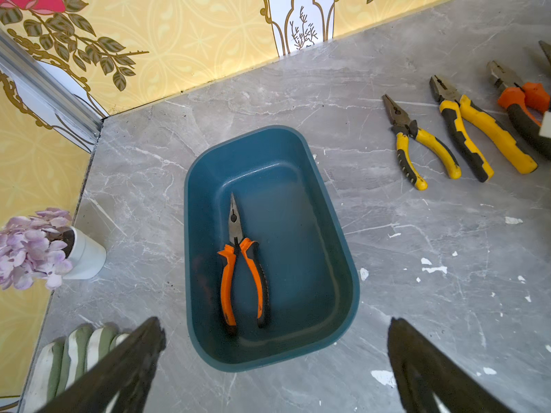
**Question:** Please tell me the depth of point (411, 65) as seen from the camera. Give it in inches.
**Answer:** 15.0 in

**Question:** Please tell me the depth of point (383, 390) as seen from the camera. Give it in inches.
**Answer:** 8.7 in

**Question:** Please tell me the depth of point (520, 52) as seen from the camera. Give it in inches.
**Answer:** 13.5 in

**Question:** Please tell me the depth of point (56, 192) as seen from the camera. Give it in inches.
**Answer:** 17.8 in

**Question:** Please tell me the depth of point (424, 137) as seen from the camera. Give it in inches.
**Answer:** 12.2 in

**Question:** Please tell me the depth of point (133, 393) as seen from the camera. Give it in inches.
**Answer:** 3.3 in

